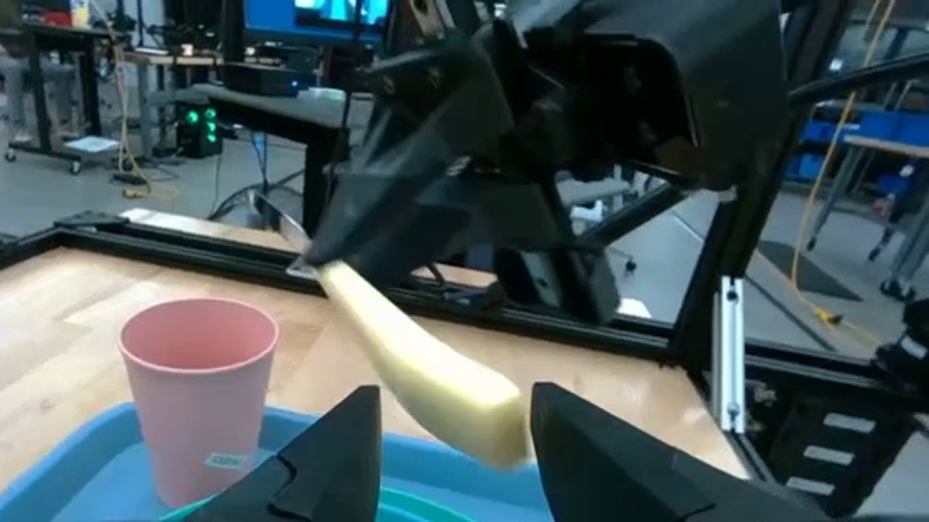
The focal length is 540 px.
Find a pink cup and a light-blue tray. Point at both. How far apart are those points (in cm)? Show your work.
Pink cup: at (198, 342), depth: about 33.0 cm
Light-blue tray: at (86, 486), depth: about 32.3 cm
Difference across the image: about 10.8 cm
Depth difference = 33.0 - 32.3 = 0.7 cm
Straight-line distance = sqrt(difference across the image^2 + depth difference^2) = sqrt(10.8^2 + 0.7^2) = 10.8 cm
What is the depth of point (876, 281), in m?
3.751
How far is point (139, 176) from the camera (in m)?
4.024
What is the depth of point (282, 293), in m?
0.613
